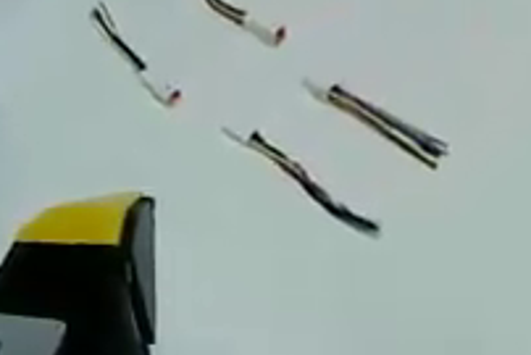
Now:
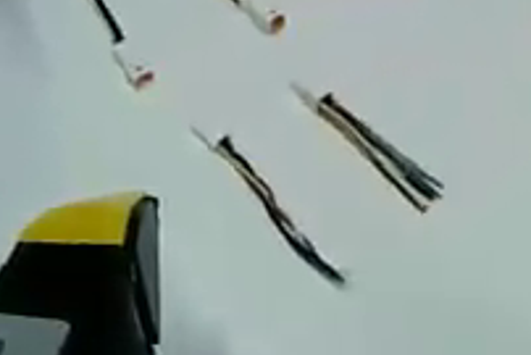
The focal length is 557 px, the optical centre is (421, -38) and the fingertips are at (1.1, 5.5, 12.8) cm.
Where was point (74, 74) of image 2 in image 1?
[105, 102]
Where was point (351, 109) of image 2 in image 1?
[357, 95]
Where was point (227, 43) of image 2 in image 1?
[238, 58]
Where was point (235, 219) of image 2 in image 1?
[270, 195]
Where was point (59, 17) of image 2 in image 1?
[79, 57]
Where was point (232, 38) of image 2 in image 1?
[241, 53]
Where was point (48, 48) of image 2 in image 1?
[76, 85]
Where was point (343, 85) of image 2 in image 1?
[346, 77]
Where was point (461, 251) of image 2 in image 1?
[472, 195]
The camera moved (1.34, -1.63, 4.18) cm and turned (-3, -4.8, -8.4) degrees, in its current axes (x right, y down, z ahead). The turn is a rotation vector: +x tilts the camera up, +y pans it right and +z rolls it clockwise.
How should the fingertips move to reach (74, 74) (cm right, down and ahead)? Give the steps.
Same point in image 1: (105, 102)
Lens distortion: too large to triangulate
Depth: about 21.9 cm
Right of the camera: about -16.2 cm
Down from the camera: about 5.2 cm
Offset = (right, down, depth) - fingertips = (-16.2, 5.2, 21.9) - (1.1, 5.5, 12.8) = (-17.3, -0.3, 9.1) cm
If I closed now, would that point be between the fingertips? no
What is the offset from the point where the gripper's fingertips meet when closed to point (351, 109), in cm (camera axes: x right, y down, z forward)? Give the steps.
Same point in image 1: (357, 95)
Lens distortion: small
Corrected for the turn = (357, 95) rotated by (3, 4.8, 8.4) degrees = (388, 57)
Disparity in y = 57 - 109 = -52 px
Pixels from centre = 57 - (-38) = 95 px
Depth = (focal length * move down - pixels from centre * move ahead) / disparity = (557 * (-1.63) - 95 * 4.18) / (-52) = (-907.91 - 397.1) / (-52) = -1305.01 / (-52) = 25.1 cm
Right of the camera: about -3.3 cm
Down from the camera: about 6.8 cm
Offset = (right, down, depth) - fingertips = (-3.3, 6.8, 25.1) - (1.1, 5.5, 12.8) = (-4.4, 1.3, 12.3) cm
If I closed now, would that point be between the fingertips? no
